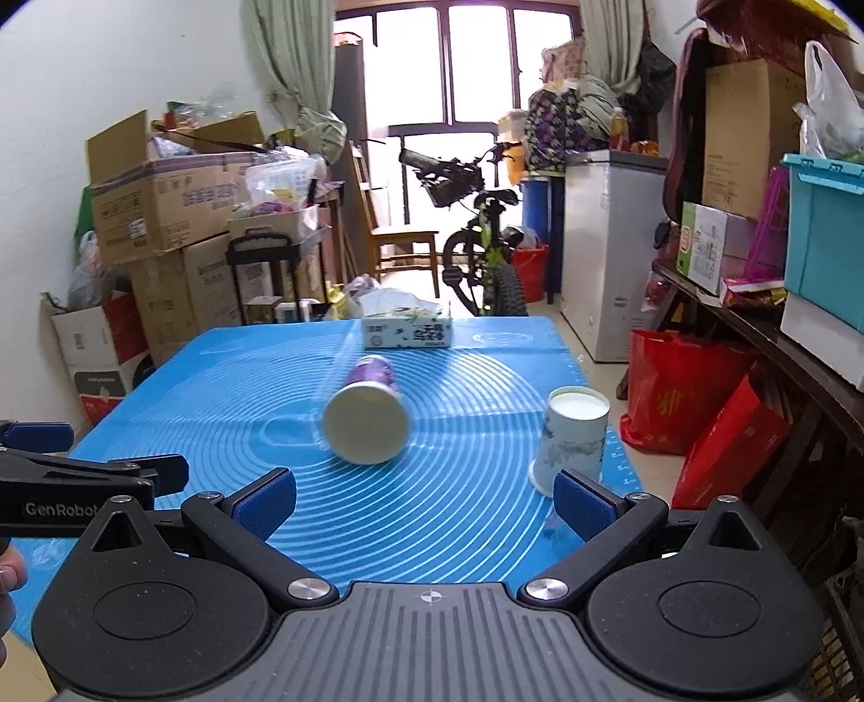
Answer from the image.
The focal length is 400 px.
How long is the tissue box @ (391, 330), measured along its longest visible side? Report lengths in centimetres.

It comes to about 13.5 centimetres.

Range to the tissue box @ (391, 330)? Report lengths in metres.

The depth is 0.599 metres.

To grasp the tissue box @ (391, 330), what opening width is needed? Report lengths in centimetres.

5.0 centimetres, roughly.

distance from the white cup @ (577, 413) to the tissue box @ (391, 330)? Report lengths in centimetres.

Straight line: 36.0 centimetres.

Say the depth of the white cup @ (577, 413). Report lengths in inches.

11.8 inches or so.

